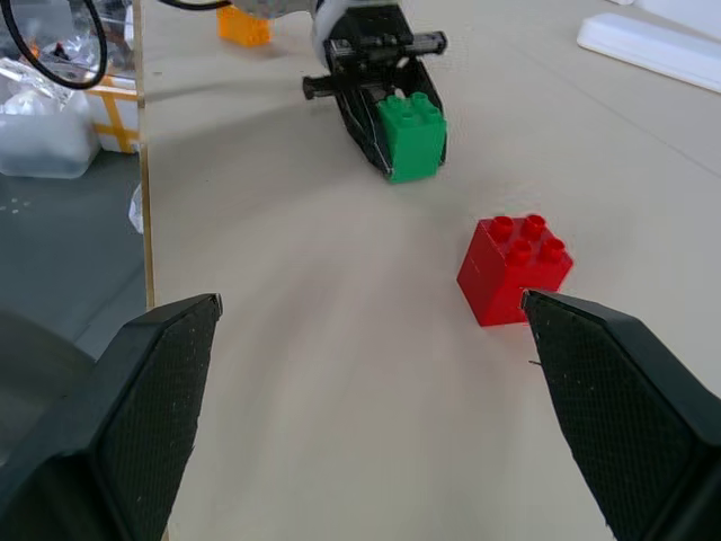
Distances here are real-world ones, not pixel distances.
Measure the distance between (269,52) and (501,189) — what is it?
0.879 feet

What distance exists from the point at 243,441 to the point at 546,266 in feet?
0.452

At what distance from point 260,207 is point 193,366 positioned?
0.576 ft

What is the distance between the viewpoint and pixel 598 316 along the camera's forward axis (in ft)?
0.256

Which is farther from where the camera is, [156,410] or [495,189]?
[495,189]

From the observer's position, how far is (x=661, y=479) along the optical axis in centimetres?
6.1

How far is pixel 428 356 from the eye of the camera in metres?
0.188

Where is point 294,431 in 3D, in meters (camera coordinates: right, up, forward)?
(-0.022, -0.059, 0.159)

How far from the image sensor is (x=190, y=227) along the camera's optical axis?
0.773 feet

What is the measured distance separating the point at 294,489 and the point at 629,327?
0.115m

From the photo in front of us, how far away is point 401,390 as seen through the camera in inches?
6.91

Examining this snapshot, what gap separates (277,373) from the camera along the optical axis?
0.176 m

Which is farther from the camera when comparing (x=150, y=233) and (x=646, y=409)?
(x=150, y=233)

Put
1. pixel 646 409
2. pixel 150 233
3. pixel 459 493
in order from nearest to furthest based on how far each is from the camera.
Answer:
pixel 646 409 → pixel 459 493 → pixel 150 233

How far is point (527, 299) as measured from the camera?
0.103 metres

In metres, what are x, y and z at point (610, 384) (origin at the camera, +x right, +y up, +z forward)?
(0.041, -0.019, 0.071)

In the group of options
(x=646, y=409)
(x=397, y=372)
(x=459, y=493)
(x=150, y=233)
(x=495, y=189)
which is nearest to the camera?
(x=646, y=409)

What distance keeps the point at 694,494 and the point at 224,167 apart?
27.0cm

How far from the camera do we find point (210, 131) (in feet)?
1.006

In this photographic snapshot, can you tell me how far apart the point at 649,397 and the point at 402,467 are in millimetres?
105

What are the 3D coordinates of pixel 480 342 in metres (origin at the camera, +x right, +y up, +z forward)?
(0.055, -0.033, 0.197)

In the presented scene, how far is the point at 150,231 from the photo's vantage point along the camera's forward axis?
22.9cm
